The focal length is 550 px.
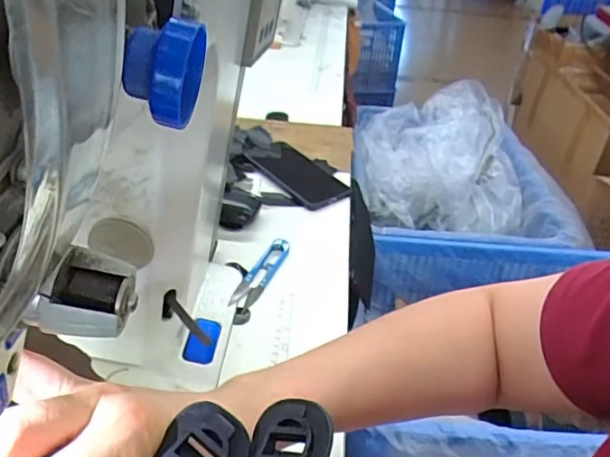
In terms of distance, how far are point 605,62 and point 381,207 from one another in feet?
5.822

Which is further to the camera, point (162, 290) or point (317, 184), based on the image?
point (317, 184)

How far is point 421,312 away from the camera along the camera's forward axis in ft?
1.247

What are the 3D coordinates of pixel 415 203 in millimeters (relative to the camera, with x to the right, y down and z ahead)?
(277, -62, 1360)

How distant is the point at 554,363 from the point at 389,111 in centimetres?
136.1

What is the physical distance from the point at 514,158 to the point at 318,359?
121.7 cm

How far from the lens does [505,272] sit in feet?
3.441

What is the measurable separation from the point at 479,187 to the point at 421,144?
17.6 centimetres

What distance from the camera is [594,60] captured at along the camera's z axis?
2425 mm

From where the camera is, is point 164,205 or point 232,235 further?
point 232,235

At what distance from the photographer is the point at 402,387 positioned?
33.8 cm

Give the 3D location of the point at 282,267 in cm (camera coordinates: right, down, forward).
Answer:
(-2.6, 4.5, 62.2)

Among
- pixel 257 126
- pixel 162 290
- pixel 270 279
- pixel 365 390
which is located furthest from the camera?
pixel 257 126

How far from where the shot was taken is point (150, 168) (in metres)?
0.368

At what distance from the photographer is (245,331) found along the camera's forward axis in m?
0.542

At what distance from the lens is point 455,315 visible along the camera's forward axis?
0.377m

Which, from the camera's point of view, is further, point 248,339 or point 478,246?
point 478,246

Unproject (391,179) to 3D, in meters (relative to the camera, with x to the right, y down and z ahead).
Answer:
(0.215, -0.122, 1.342)

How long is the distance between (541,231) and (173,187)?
96.8 centimetres

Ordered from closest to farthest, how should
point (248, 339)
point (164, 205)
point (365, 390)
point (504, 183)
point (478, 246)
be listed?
point (365, 390) < point (164, 205) < point (248, 339) < point (478, 246) < point (504, 183)

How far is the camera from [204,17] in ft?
1.420

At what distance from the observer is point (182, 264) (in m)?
0.430

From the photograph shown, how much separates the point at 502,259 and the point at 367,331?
76.0cm
